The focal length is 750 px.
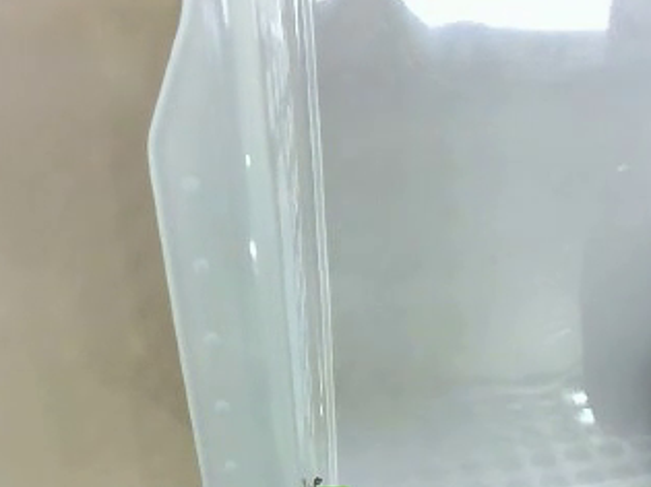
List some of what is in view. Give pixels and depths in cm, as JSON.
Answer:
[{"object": "basket", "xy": [238, 325], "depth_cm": 8.8}]

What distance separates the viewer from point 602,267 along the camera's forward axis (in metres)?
0.176

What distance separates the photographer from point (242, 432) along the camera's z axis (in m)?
0.092

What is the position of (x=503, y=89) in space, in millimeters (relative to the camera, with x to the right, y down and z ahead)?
(38, -33, 157)

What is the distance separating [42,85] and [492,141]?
9.9 cm

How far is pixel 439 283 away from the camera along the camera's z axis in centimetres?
17.4

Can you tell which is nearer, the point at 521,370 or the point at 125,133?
the point at 125,133

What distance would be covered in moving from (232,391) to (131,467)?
118mm

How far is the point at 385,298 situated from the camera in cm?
17.5

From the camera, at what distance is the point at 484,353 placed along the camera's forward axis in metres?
0.183

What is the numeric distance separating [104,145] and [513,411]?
123mm

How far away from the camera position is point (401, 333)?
0.179 metres

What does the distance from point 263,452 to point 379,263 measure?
0.273 feet

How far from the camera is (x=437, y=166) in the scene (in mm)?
163

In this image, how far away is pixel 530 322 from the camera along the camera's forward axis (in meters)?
0.180

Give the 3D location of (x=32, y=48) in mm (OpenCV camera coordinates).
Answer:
(-62, -43, 149)

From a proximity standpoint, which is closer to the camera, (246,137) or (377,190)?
(246,137)

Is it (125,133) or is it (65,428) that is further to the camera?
(65,428)
